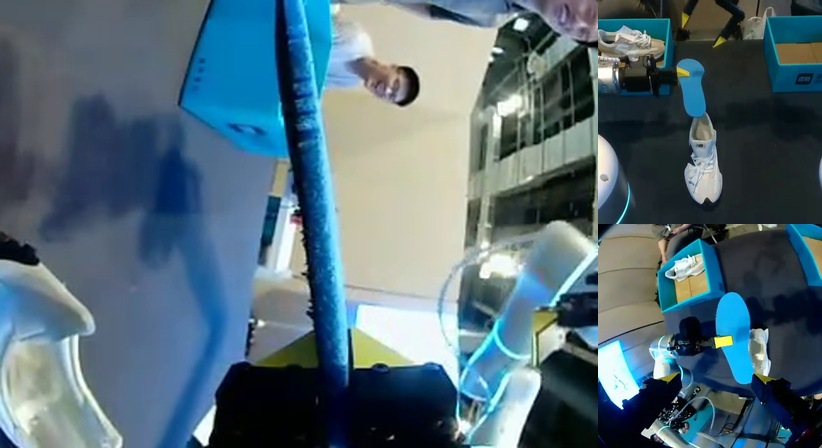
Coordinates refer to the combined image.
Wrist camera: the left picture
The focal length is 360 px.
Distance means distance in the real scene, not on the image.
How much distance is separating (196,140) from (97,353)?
0.336 m

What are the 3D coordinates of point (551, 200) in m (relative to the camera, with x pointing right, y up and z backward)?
(3.704, 0.267, -4.360)

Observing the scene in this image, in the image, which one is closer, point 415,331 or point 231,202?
point 231,202

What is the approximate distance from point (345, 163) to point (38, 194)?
7.819 ft

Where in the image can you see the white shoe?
(23, 389)

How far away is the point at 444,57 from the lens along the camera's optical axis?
2.221 meters

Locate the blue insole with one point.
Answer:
(311, 166)

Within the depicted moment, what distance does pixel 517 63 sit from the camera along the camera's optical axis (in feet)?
16.331

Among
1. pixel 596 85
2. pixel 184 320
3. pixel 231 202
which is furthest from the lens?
pixel 596 85

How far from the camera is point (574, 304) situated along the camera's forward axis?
0.213 m

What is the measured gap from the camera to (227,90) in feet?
1.416

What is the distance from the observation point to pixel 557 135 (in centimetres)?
409.4

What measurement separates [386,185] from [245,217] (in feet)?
5.862

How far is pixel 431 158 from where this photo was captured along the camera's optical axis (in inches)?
99.40

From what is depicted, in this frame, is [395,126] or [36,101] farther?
[395,126]

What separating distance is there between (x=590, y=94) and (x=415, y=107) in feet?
10.728

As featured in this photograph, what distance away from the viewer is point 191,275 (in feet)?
2.005

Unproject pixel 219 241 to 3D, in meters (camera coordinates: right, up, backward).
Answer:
(-0.164, -0.038, -0.732)

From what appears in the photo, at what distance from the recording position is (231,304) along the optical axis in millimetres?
915
